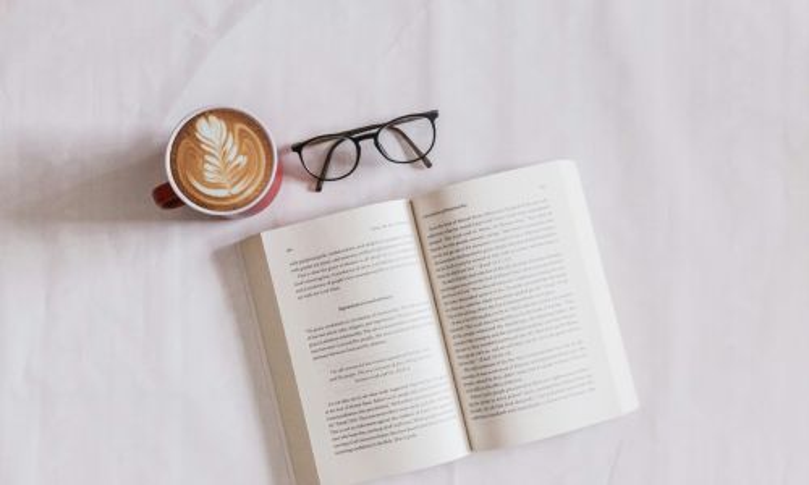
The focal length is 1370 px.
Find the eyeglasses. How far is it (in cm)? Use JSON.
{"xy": [384, 138], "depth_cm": 126.3}
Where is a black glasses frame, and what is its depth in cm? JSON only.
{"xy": [369, 134], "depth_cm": 124.3}
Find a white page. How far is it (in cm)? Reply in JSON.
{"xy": [523, 304], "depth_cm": 123.9}
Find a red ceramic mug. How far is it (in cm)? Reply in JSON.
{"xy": [220, 165], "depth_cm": 118.3}
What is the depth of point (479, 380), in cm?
124.0
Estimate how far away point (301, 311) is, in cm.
123.4
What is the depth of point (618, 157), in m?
1.273
